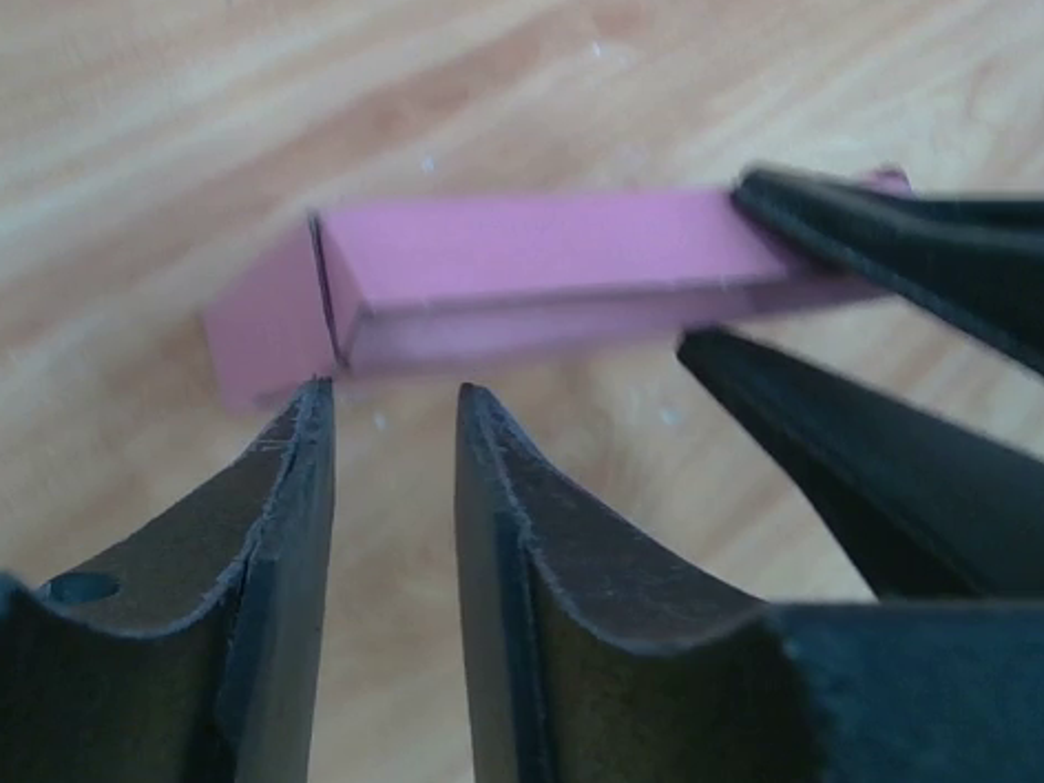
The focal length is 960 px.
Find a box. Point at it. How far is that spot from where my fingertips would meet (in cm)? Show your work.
Where the fingertips would meet: at (393, 404), depth ≈ 14.9 cm
Box: at (531, 257), depth ≈ 15.2 cm
Forward = object depth - fingertip depth = 15.2 - 14.9 = 0.3 cm
Right of the fingertips ≈ 2.2 cm
Down from the fingertips ≈ -2.3 cm
Total distance = √(forward² + right² + down²) = √(0.3² + 2.2² + (-2.3)²) = 3.2 cm
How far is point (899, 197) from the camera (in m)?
0.16
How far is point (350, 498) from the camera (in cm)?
21.8
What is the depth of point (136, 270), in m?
0.21
